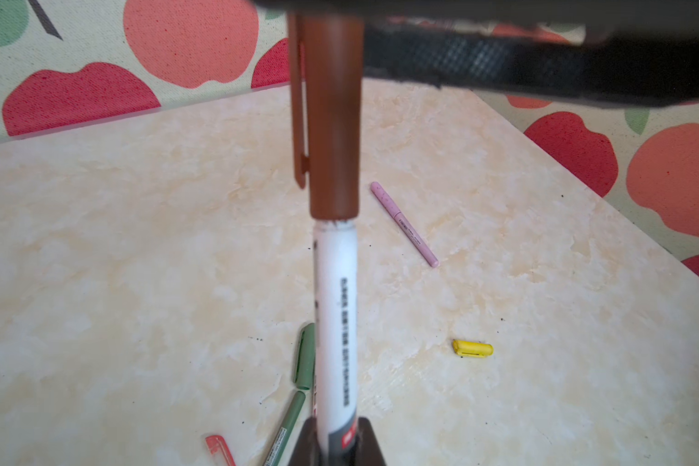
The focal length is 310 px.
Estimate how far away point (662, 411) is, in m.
0.33
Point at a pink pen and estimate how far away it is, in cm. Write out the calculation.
Location: (404, 223)
Endpoints: (371, 182), (437, 266)
Size in the image = sqrt((437 - 371)**2 + (266 - 182)**2) = 107 px
Actual size ~ 13.9 cm
Distance from the camera = focal length * actual size / size in the image = 310 * 13.9 / 107 = 40.3 cm
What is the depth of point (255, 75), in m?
0.54
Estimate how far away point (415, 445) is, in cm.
27.5
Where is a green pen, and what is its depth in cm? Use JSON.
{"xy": [278, 444], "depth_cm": 25.0}
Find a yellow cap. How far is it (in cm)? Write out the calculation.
Location: (473, 347)
Endpoints: (452, 347), (492, 353)
Size in the image = sqrt((492 - 452)**2 + (353 - 347)**2) = 40 px
Actual size ~ 4.4 cm
Distance from the camera = focal length * actual size / size in the image = 310 * 4.4 / 40 = 34.1 cm
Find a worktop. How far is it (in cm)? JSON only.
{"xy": [92, 272], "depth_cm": 30.8}
